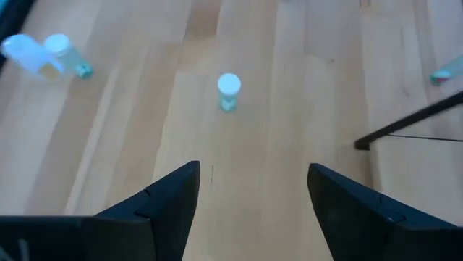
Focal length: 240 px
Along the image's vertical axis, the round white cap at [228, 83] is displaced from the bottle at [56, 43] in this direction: down.
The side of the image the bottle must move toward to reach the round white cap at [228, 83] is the right.
